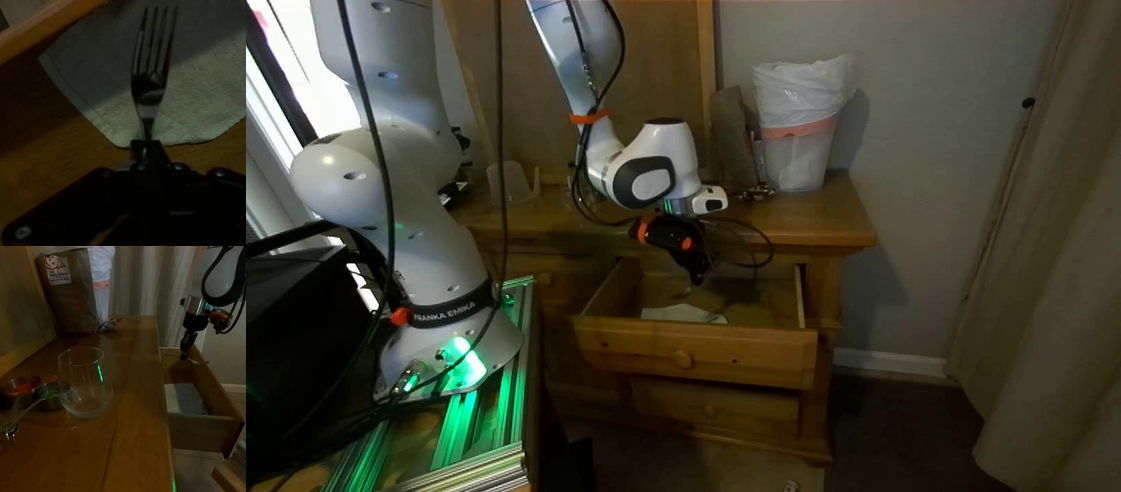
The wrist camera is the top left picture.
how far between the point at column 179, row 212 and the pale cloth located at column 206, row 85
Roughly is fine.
roughly 25 cm
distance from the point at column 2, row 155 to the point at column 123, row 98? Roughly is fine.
roughly 20 cm
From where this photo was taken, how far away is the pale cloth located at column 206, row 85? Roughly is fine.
roughly 33 cm
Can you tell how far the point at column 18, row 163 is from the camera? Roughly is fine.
roughly 36 cm
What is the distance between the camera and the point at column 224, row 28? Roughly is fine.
roughly 30 cm
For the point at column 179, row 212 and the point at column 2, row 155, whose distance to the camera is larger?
the point at column 2, row 155
